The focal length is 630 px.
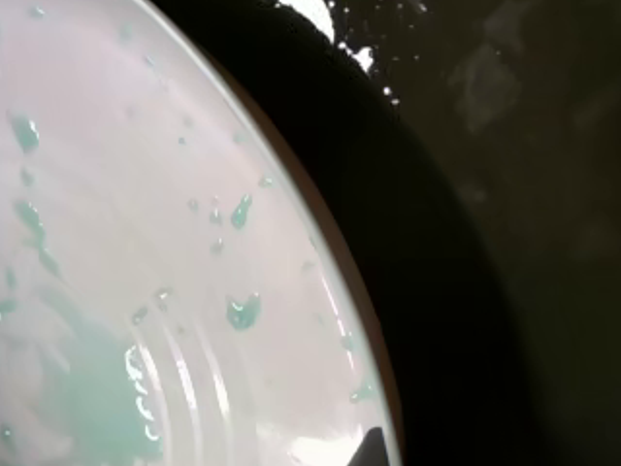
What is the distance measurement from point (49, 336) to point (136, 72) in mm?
56

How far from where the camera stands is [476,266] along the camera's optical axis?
9.0 cm

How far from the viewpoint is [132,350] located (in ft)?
0.389

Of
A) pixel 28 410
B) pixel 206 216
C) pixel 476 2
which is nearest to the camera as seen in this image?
pixel 476 2

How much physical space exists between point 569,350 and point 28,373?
106 millimetres

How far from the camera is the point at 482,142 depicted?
0.086 m

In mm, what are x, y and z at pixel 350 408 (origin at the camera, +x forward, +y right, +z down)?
(96, 6, 27)

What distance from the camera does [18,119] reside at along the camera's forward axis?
12.3 cm

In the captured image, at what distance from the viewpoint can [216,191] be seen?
103 millimetres

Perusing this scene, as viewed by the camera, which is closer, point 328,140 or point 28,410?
point 328,140

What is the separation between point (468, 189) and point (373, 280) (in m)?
0.021

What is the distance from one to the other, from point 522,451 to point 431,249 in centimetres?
3.3

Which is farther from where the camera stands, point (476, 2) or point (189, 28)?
point (189, 28)

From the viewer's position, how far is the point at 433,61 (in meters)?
0.088

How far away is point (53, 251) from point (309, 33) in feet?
0.211

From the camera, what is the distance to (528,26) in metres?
0.080

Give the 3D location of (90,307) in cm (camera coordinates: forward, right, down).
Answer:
(12.2, -3.9, 1.4)

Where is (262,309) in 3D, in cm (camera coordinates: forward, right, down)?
(10.2, -0.7, 1.2)

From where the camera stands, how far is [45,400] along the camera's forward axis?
0.134 m

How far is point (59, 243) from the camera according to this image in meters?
0.123

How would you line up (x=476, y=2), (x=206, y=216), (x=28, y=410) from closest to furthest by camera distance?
(x=476, y=2), (x=206, y=216), (x=28, y=410)

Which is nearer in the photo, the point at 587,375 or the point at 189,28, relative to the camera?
the point at 587,375
